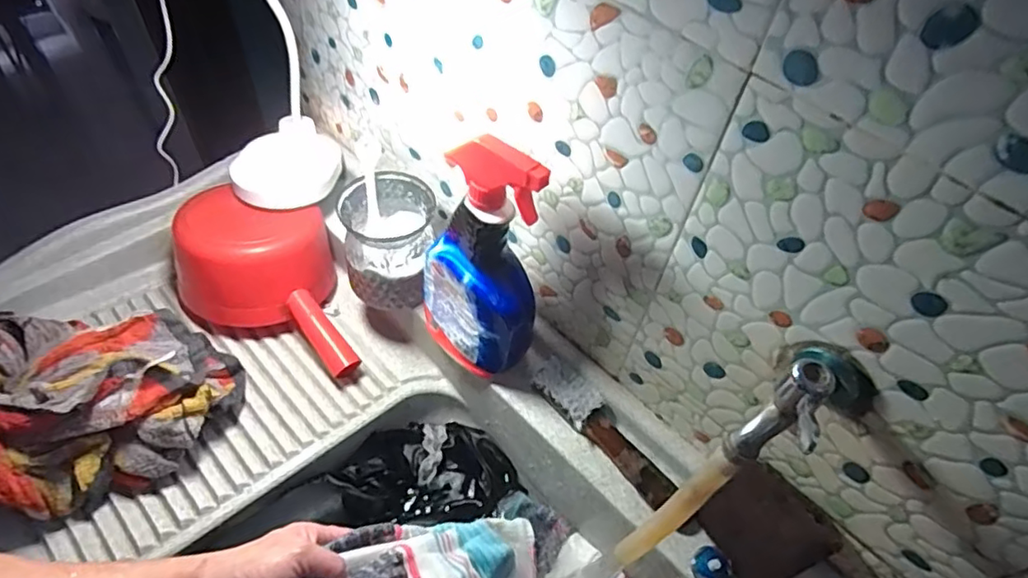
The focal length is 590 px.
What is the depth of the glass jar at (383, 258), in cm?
66.3
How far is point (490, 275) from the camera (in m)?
0.520
